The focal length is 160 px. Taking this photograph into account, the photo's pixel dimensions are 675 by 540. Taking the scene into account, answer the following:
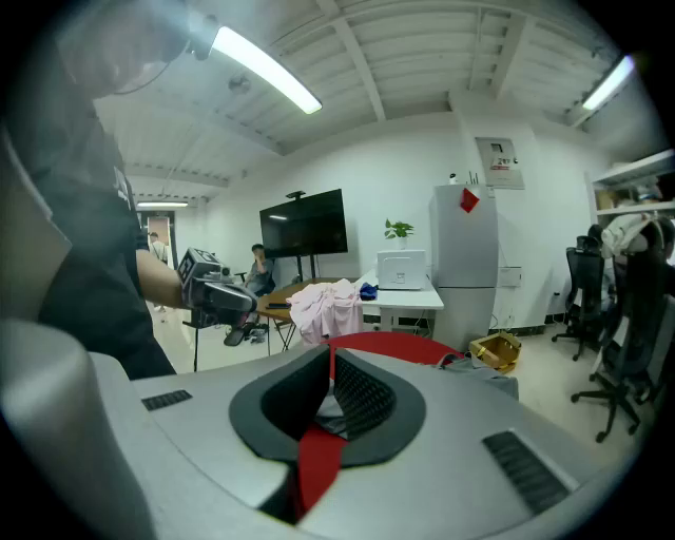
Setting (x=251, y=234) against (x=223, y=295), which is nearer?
(x=223, y=295)

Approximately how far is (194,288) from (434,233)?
5.240 feet

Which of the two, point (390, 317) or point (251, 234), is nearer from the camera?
point (390, 317)

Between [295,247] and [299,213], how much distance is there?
40.8 cm

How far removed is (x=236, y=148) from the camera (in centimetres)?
189.0

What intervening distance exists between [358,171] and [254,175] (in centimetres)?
202.8

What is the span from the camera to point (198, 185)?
2.60 m

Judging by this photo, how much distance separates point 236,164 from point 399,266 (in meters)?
3.25

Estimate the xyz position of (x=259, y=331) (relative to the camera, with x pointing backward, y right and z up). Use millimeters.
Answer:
(-1893, -999, -834)

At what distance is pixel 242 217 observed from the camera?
2829mm

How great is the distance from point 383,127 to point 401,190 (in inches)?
35.43

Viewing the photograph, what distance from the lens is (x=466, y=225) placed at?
989mm

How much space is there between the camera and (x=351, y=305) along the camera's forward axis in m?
0.85

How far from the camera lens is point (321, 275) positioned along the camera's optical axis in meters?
2.21

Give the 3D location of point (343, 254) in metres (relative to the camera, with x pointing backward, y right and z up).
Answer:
(-2.043, 0.092, 0.175)

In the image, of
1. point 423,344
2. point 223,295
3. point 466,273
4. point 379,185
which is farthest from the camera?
point 379,185

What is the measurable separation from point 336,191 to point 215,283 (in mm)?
1595

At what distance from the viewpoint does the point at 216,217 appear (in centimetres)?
328.1

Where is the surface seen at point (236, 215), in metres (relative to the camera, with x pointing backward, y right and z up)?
(-2.898, -2.056, 1.090)

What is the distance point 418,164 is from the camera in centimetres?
149.3

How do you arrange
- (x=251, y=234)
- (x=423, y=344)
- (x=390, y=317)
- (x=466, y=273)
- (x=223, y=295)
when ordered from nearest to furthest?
(x=223, y=295)
(x=423, y=344)
(x=390, y=317)
(x=466, y=273)
(x=251, y=234)

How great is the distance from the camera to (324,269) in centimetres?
217.5

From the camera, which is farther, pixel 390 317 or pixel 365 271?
pixel 365 271
